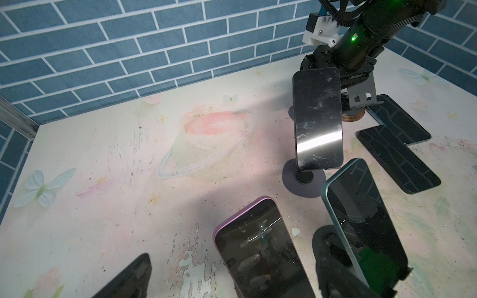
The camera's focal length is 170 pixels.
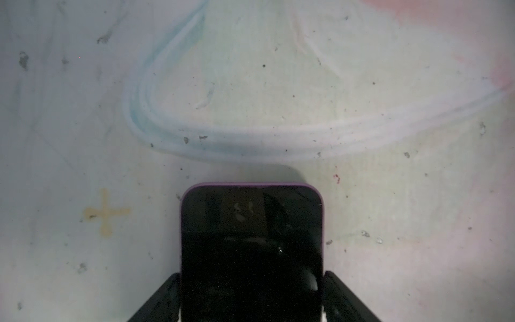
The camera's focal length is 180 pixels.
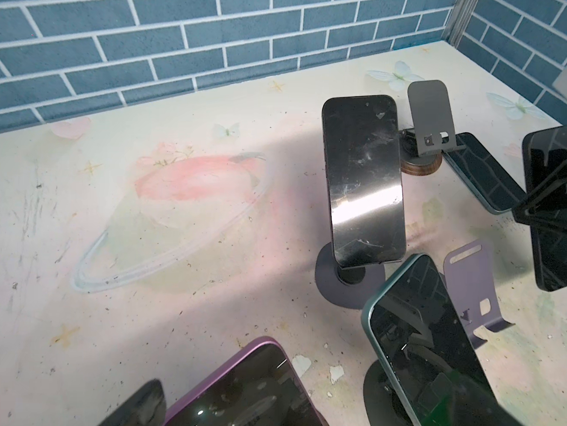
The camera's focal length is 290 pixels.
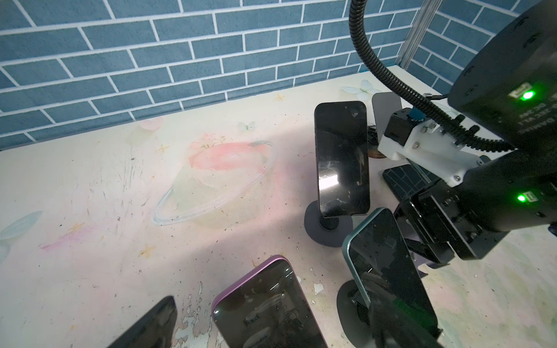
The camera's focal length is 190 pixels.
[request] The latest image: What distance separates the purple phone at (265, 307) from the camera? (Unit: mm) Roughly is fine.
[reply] 159 mm
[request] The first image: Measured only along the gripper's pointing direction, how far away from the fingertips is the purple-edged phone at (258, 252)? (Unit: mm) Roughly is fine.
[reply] 50 mm
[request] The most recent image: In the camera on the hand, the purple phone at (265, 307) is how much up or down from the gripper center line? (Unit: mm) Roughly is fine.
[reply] down: 63 mm
